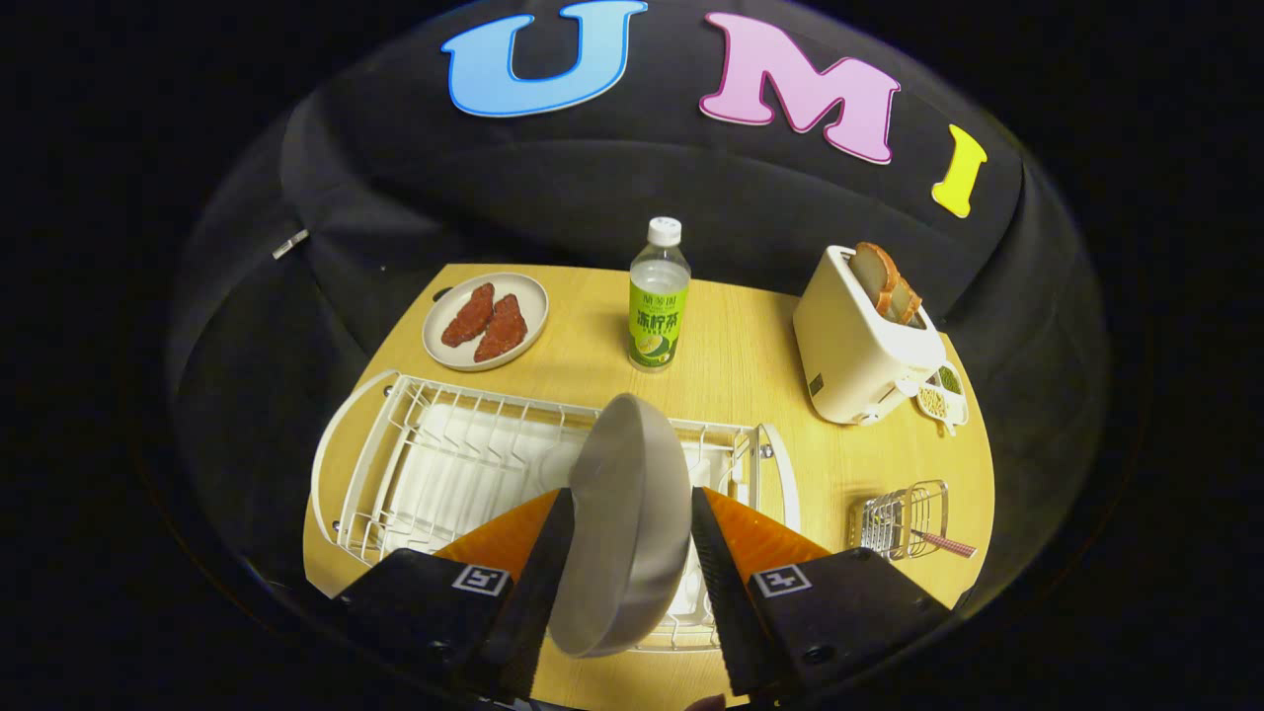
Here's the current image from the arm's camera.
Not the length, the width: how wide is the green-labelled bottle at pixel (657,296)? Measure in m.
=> 0.057 m.
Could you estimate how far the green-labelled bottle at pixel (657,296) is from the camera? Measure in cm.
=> 29.5 cm.
